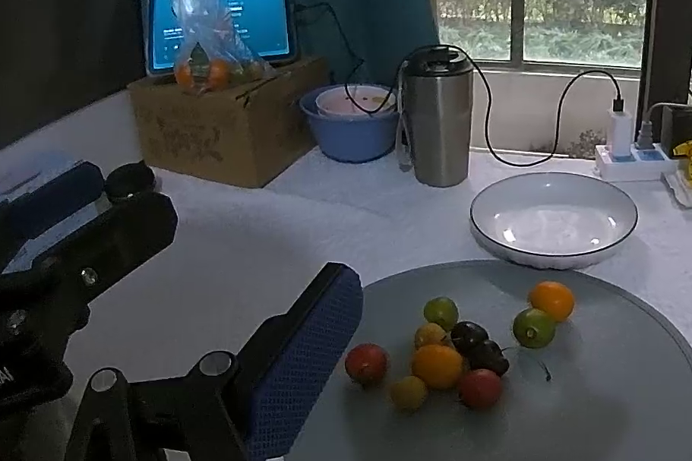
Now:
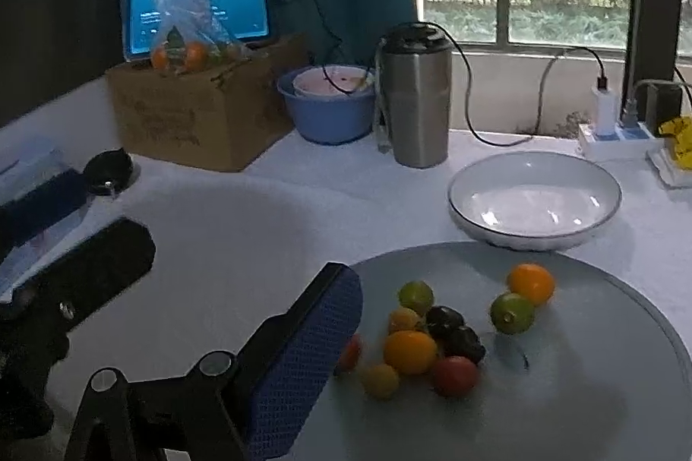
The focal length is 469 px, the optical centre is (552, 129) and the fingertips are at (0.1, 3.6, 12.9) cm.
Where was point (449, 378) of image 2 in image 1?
[475, 390]
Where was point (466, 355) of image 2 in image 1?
[491, 368]
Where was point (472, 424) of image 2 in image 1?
[496, 435]
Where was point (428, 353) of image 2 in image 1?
[454, 367]
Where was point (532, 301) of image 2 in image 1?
[553, 318]
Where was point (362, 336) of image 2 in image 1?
[385, 347]
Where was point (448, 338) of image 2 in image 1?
[473, 352]
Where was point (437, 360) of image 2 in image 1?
[463, 373]
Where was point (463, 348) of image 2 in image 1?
[487, 361]
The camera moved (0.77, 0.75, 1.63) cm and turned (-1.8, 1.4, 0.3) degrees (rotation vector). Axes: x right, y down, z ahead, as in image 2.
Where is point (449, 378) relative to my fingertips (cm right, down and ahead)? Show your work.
Match in image 1: (475, 390)
Lens distortion: too large to triangulate
Depth by eye ≈ 25.8 cm
Right of the camera ≈ -6.4 cm
Down from the camera ≈ 15.6 cm
Offset = (right, down, depth) − fingertips = (-6.4, 15.6, 25.8) − (0.1, 3.6, 12.9) = (-6.5, 12.0, 12.9) cm
Would the fingertips close on that exact spot? no
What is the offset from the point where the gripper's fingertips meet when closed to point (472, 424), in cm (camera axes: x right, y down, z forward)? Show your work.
Match in image 1: (496, 435)
Lens distortion: too large to triangulate
Depth by eye ≈ 24.6 cm
Right of the camera ≈ -4.9 cm
Down from the camera ≈ 18.4 cm
Offset = (right, down, depth) − fingertips = (-4.9, 18.4, 24.6) − (0.1, 3.6, 12.9) = (-5.0, 14.8, 11.7) cm
Would the fingertips close on that exact spot? no
